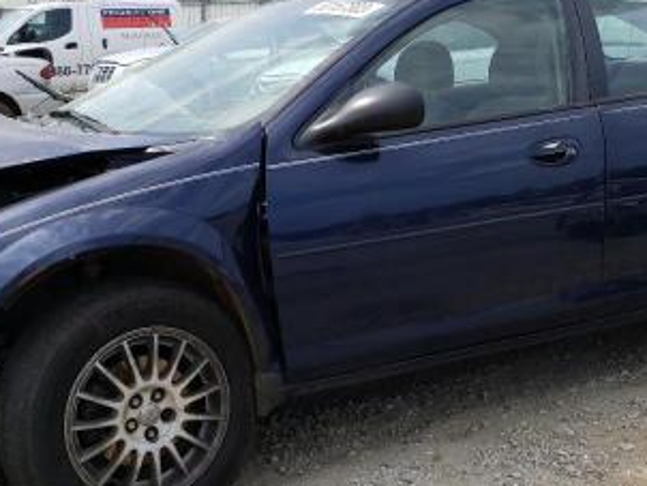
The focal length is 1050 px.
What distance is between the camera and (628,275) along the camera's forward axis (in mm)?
4082

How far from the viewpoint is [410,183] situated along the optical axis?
355cm

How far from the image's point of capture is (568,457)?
3784 mm

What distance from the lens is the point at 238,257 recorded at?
335 cm

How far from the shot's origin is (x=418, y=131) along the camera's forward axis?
11.9 ft

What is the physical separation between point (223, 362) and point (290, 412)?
3.40 ft

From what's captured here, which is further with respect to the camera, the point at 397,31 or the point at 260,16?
the point at 260,16

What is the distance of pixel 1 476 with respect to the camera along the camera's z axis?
12.2ft

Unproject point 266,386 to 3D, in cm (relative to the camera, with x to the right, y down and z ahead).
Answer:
(-19, 47, 343)

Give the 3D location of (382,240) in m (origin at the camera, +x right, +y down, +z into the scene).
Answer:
(0.20, -0.01, 3.50)

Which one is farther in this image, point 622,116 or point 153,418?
point 622,116

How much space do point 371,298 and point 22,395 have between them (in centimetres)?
116

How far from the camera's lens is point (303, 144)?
3445mm

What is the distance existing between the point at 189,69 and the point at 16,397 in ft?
5.52

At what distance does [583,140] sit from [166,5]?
57.4ft

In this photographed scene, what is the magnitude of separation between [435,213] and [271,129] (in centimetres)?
63

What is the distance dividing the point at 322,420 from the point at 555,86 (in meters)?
1.59

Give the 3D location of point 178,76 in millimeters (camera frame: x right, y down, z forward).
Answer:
(-580, -671, 4236)

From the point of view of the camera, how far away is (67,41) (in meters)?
18.5

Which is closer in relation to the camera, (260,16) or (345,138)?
(345,138)

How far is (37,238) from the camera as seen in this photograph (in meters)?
3.09
